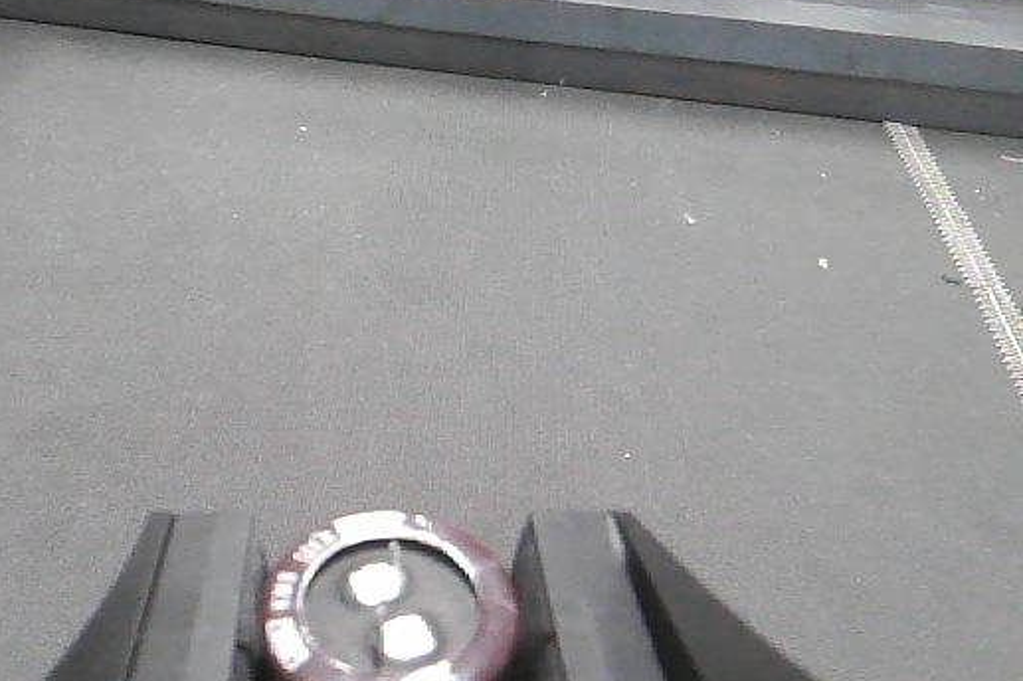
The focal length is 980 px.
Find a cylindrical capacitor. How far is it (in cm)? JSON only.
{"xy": [392, 608], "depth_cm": 10.3}
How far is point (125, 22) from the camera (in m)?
0.887
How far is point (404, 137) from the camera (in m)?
0.793
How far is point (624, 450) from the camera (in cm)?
56.4
